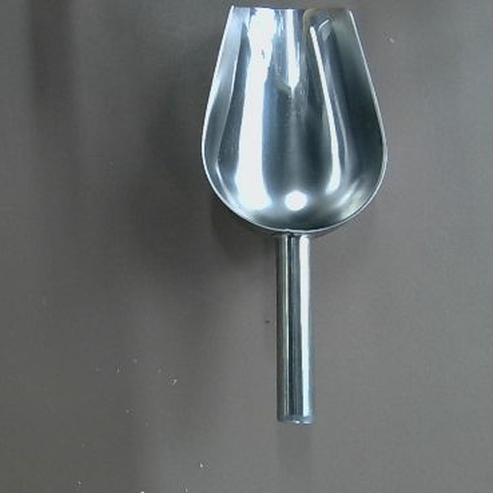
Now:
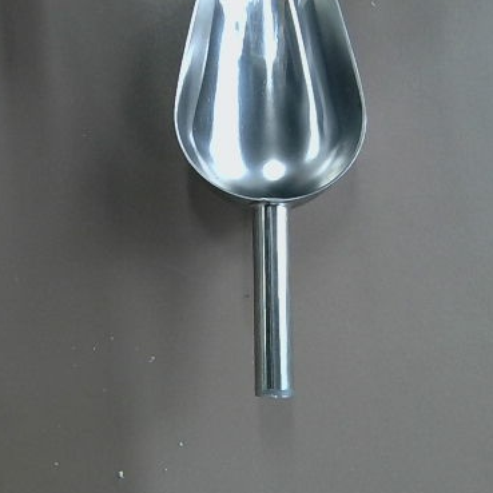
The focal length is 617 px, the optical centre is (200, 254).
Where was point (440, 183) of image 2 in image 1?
[456, 214]
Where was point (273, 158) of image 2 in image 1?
[295, 188]
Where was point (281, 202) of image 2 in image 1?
[303, 233]
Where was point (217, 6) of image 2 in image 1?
[243, 39]
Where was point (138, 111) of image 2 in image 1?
[164, 140]
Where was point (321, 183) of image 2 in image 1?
[342, 215]
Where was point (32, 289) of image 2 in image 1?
[59, 311]
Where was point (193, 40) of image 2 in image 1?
[219, 74]
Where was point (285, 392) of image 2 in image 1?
[307, 418]
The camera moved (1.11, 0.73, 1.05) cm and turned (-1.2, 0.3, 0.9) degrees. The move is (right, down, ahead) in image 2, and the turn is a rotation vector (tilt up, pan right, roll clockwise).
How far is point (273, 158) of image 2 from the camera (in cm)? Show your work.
Same point in image 1: (295, 188)
Lens distortion: small
Corrected for the turn = (295, 188) rotated by (1.2, -0.3, -0.9) degrees = (291, 173)
Disparity in x = 291 - 273 = 18 px
Pixels from centre = 291 - 200 = 91 px
Depth = (focal length × move right - pixels from centre × move ahead) / disparity = (617 × 1.11 - 91 × 1.05) / 18 = (684.87 - 95.55) / 18 = 589.32 / 18 = 32.7 cm
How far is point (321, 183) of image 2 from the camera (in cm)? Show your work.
Same point in image 1: (342, 215)
Lens distortion: small
Corrected for the turn = (342, 215) rotated by (1.2, -0.3, -0.9) degrees = (338, 200)
Disparity in x = 338 - 321 = 17 px
Pixels from centre = 338 - 200 = 138 px
Depth = (focal length × move right - pixels from centre × move ahead) / disparity = (617 × 1.11 - 138 × 1.05) / 17 = (684.87 - 144.9) / 17 = 539.97 / 17 = 31.8 cm
